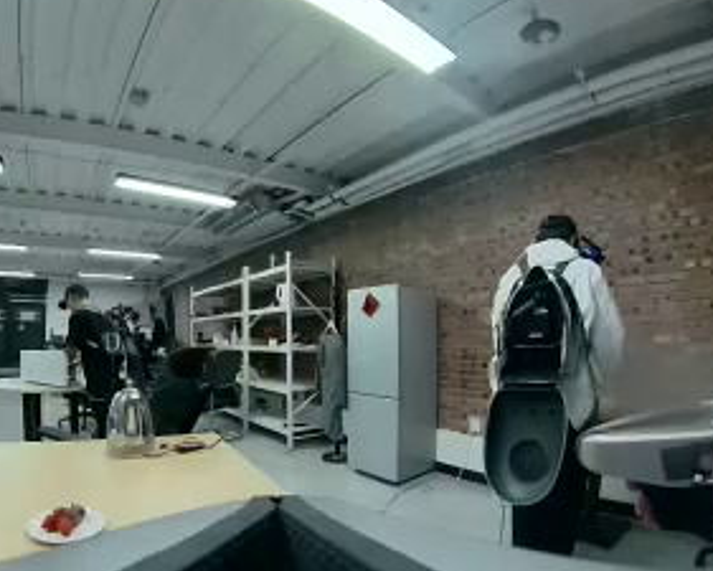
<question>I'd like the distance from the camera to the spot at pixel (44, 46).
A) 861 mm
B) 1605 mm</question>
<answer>B) 1605 mm</answer>
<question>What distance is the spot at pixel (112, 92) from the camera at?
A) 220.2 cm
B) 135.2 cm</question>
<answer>A) 220.2 cm</answer>
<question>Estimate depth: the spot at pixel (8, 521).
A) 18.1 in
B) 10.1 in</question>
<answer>A) 18.1 in</answer>
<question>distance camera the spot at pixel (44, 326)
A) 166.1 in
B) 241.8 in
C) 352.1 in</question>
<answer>A) 166.1 in</answer>
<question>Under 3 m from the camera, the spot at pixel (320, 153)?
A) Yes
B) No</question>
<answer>B) No</answer>
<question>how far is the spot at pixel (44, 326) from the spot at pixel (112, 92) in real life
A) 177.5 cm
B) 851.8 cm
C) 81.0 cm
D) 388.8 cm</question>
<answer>D) 388.8 cm</answer>
